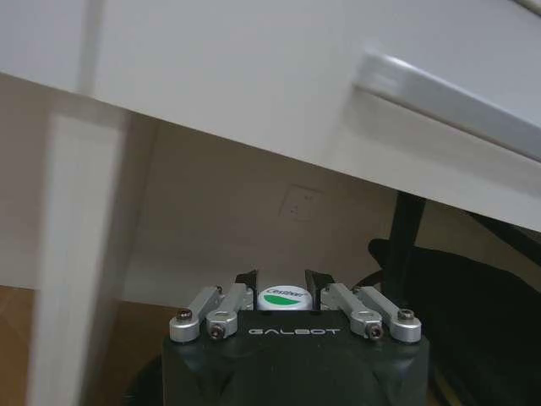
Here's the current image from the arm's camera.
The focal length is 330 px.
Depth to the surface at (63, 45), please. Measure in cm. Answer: about 16.2 centimeters
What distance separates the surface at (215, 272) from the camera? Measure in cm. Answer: about 82.2 centimeters
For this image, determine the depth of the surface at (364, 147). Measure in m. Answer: about 0.222 meters
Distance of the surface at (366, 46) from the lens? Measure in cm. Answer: about 19.6 centimeters
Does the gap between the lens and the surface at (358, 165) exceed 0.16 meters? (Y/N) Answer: Y
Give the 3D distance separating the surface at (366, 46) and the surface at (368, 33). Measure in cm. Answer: about 0.7 centimeters
